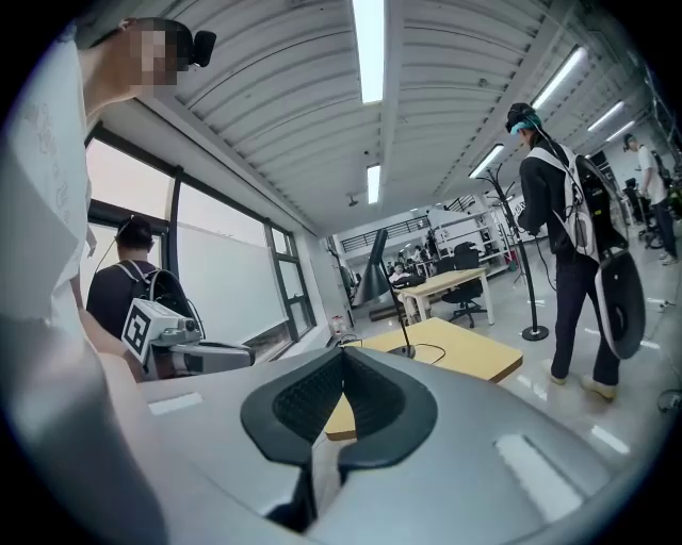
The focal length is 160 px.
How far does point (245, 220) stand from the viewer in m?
2.180

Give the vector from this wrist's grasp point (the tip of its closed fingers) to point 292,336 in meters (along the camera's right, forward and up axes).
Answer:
(-0.829, 2.314, -1.040)

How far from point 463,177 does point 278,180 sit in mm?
4260

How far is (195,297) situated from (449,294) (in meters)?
3.106

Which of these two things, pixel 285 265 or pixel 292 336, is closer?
pixel 292 336

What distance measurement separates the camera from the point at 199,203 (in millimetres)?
1367

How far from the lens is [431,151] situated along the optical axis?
7.655 feet

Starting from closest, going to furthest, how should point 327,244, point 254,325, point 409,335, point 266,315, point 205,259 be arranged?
1. point 409,335
2. point 205,259
3. point 254,325
4. point 266,315
5. point 327,244

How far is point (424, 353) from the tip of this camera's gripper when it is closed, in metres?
0.614

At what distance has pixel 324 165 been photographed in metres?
2.222

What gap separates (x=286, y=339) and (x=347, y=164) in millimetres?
2992

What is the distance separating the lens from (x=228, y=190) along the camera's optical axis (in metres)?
1.665

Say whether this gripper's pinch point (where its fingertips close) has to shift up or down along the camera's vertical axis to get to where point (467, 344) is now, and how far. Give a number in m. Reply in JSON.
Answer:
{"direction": "down", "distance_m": 0.236}

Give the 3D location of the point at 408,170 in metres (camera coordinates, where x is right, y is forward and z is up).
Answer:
(1.324, 2.856, 2.032)

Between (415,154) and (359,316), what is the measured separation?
13.626 ft

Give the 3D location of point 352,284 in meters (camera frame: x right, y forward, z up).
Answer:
(0.267, 5.253, -0.499)

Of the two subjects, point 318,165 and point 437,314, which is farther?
point 437,314

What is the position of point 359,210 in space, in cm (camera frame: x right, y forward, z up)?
(42.3, 420.0, 162.2)

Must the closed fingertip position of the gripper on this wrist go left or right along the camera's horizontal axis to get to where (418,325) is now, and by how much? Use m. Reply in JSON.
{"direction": "right", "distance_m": 0.447}

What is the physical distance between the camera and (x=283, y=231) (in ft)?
10.921

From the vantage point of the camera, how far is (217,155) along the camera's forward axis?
4.012ft

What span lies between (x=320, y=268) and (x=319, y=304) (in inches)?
30.79

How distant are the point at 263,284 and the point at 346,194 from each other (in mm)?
2447

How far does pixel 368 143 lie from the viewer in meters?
1.955

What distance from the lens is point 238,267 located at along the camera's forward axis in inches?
70.49

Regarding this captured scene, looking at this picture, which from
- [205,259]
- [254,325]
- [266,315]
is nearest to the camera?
[205,259]

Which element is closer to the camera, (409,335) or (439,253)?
(409,335)
